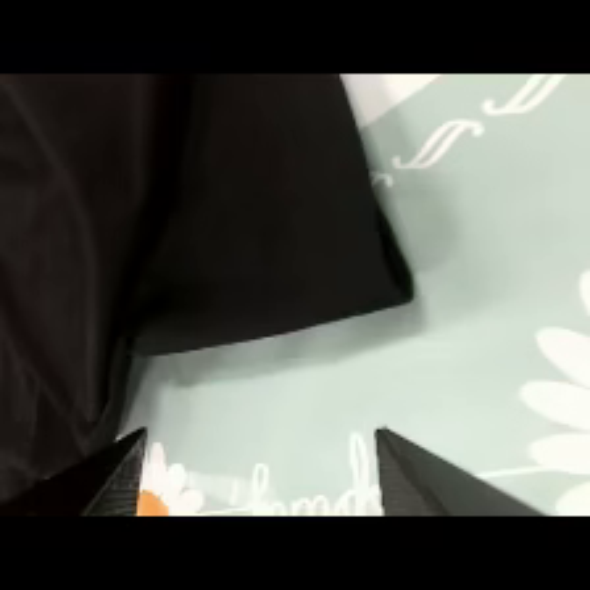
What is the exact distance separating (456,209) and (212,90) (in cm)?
12.0

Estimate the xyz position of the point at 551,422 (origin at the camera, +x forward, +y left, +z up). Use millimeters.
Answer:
(206, -101, -32)

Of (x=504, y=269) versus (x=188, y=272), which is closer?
(x=504, y=269)

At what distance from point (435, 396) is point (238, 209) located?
0.117m

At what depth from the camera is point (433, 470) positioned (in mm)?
158

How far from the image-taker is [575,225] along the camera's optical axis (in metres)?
0.185

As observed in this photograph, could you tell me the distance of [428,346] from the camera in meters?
0.231

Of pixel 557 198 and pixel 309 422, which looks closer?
pixel 557 198

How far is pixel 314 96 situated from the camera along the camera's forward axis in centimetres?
22.9

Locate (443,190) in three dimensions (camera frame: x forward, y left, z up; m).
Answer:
(0.209, -0.065, 0.047)

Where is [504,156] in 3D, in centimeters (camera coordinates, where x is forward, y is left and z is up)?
(19.3, -7.9, 5.5)

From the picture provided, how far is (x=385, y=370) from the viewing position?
24.7 centimetres

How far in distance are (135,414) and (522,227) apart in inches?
10.30

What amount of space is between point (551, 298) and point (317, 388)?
111 millimetres

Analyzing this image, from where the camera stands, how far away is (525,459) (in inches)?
8.54

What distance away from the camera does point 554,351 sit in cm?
19.9

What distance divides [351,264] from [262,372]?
8.1cm

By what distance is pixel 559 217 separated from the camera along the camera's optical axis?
0.187 metres

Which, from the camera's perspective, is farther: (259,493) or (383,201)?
(259,493)

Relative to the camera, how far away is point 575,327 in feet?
0.632

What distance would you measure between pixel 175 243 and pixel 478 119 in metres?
0.158
